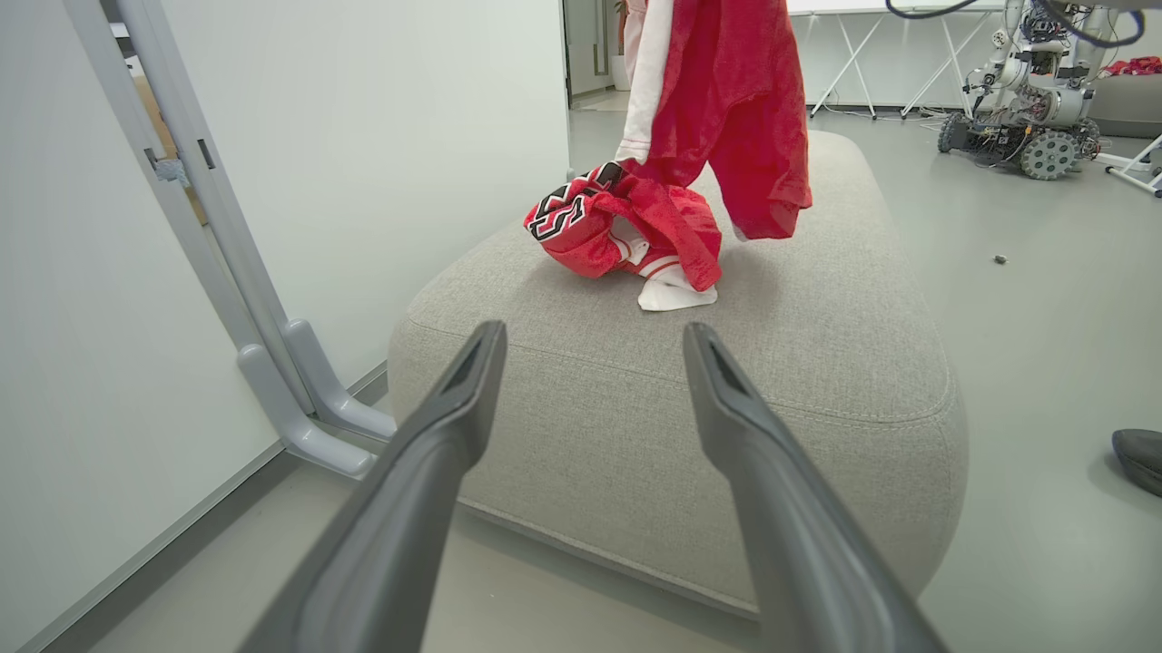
| width (the lettered red garment at (x=570, y=223)) (centimeters) | 8.6 |
| length estimate for the lettered red garment at (x=570, y=223) (centimeters) | 17.2 |
